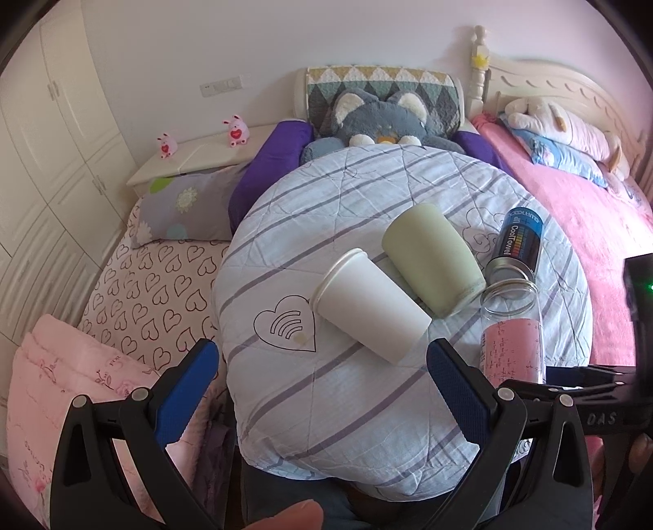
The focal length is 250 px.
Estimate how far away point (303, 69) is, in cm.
86.6
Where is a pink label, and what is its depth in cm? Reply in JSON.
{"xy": [511, 346], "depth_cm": 15.5}
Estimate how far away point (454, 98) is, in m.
0.766
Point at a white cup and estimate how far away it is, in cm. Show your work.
Position in the image: (354, 295)
Edges: (327, 272), (418, 341)
Size in pixels = √((418 - 327)² + (341 - 272)²) = 114 px
Real size ≈ 9.1 cm
Distance from the camera = focal length · real size / size in pixels = 250 · 9.1 / 114 = 20.0 cm
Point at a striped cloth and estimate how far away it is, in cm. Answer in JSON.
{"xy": [320, 407], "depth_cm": 19.7}
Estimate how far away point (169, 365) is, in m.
0.653
